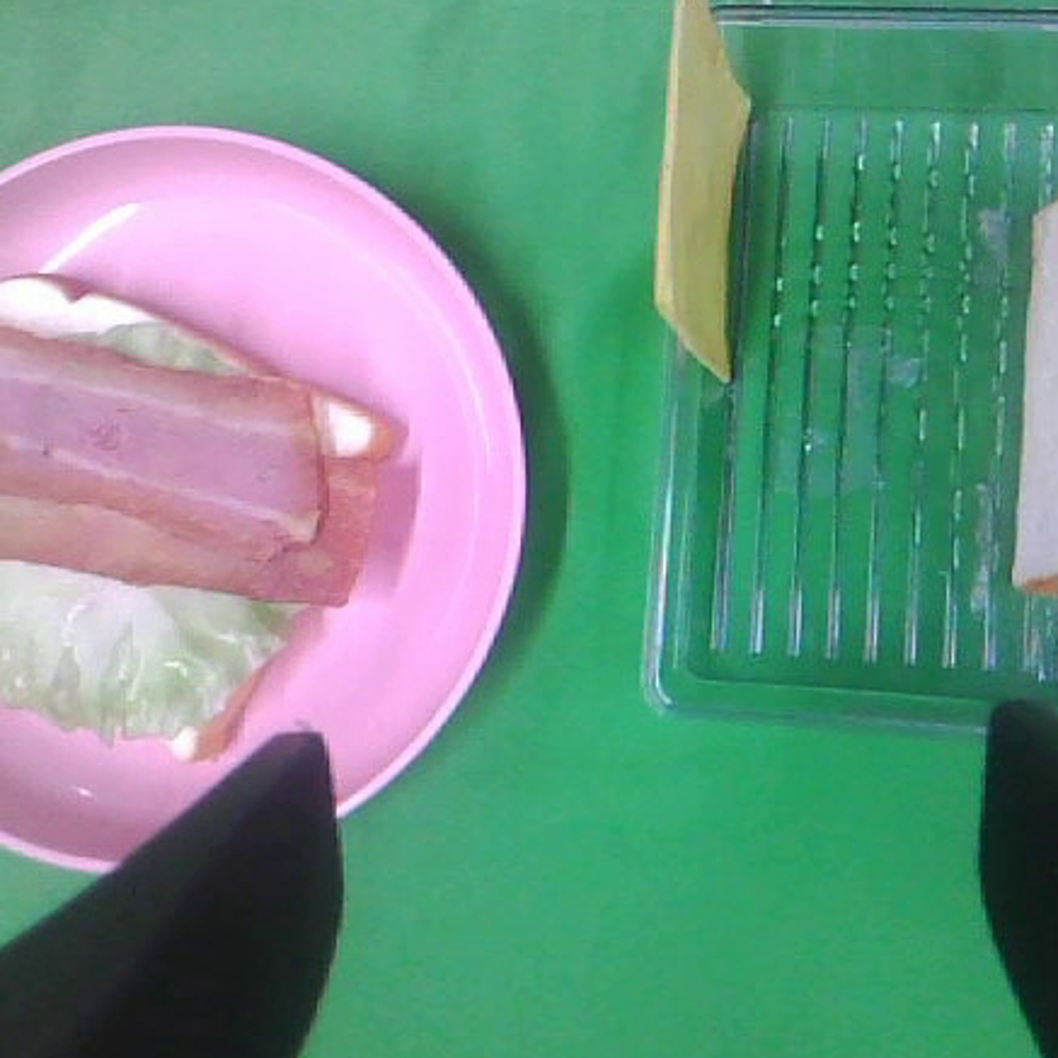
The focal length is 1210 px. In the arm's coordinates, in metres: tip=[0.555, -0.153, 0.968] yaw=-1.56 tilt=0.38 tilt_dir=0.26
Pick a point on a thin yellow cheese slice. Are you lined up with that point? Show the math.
Thin yellow cheese slice: at (705, 102)
Going straight down, the gripper lands at: (695, 594)
Offset right in the picture ≈ 0.002 m
Offset up in the picture ≈ 0.135 m
Picture right, in the arm's axes = (cos(yaw), sin(yaw)) = (cos(-1.56), sin(-1.56)) = (0.011, -1.000)
Picture up, in the arm's axes = (-sin(yaw), cos(yaw)) = (1.000, 0.011)
Move = offset right · picture right + offset up · picture up = 0.002 · (0.011, -1.000) + 0.135 · (1.000, 0.011) = (0.135, -0.001) m
Target = tip + move = (0.555, -0.153) + (0.135, -0.001) = (0.690, -0.154) m
Distance to move = √(0.135² + (-0.001)²) = 0.135 m
Lined up (within 0.02 m)? 0.135 ≥ 0.02, so no
